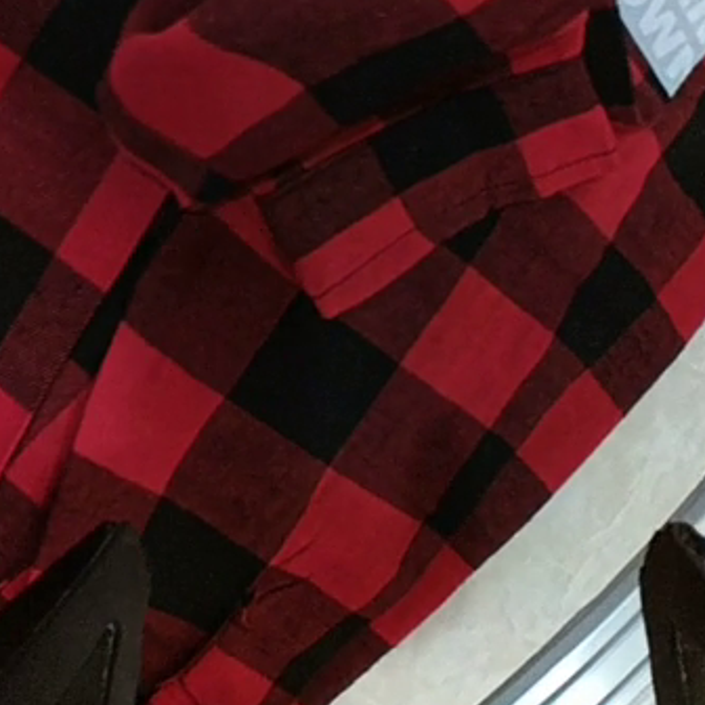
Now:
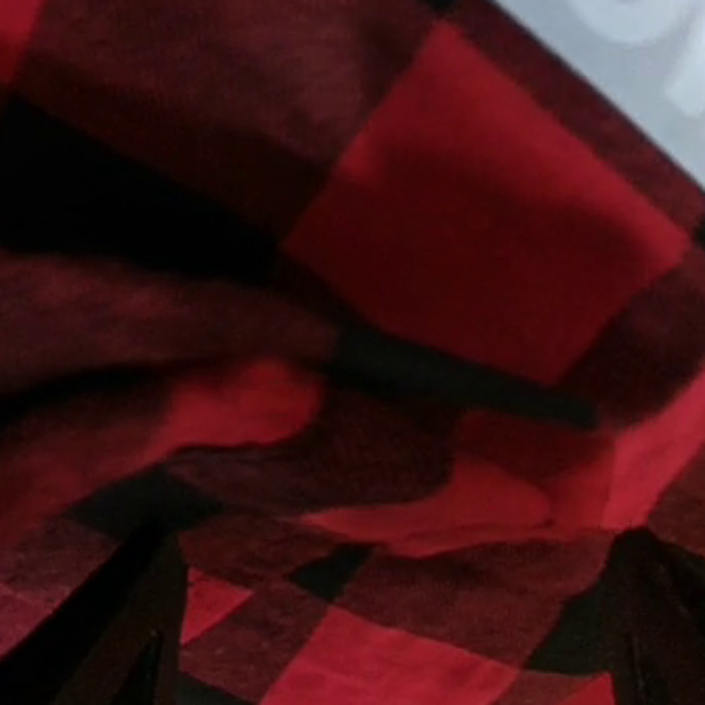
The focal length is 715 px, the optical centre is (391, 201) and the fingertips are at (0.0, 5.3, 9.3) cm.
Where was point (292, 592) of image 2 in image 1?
[444, 256]
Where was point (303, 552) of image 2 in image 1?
[471, 213]
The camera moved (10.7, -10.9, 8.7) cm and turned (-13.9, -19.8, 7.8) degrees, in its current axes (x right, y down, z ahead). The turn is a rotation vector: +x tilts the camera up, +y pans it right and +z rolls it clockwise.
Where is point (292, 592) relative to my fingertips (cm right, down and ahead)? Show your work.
In image 1: (444, 256)
Lens distortion: too large to triangulate
Estimated depth ≈ 10.8 cm
Right of the camera ≈ -1.7 cm
Down from the camera ≈ 6.6 cm
Offset = (right, down, depth) − fingertips = (-1.7, 6.6, 10.8) − (0.0, 5.3, 9.3) = (-1.7, 1.3, 1.5) cm
Is that point where the fingertips would close? no
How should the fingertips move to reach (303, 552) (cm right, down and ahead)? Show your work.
In image 1: (471, 213)
Lens distortion: large, but it has little effect on this depth
Corrected for the turn = (471, 213) rotated by (13.9, 19.8, -7.8) degrees = (738, -4)
Parallax in y = -4 − 552 = -556 px
Pixels from centre = -4 − 201 = -205 px
Depth = (focal length × move down − pixels from centre × move ahead) ÷ parallax = (715 × (-10.9) − (-205) × 8.7) ÷ (-556) = (-7793.5 − (-1783.5)) ÷ (-556) = -6010 ÷ (-556) = 10.8 cm
Right of the camera ≈ -1.5 cm
Down from the camera ≈ 5.8 cm
Offset = (right, down, depth) − fingertips = (-1.5, 5.8, 10.8) − (0.0, 5.3, 9.3) = (-1.5, 0.5, 1.5) cm
Is that point where the fingertips would close? maybe
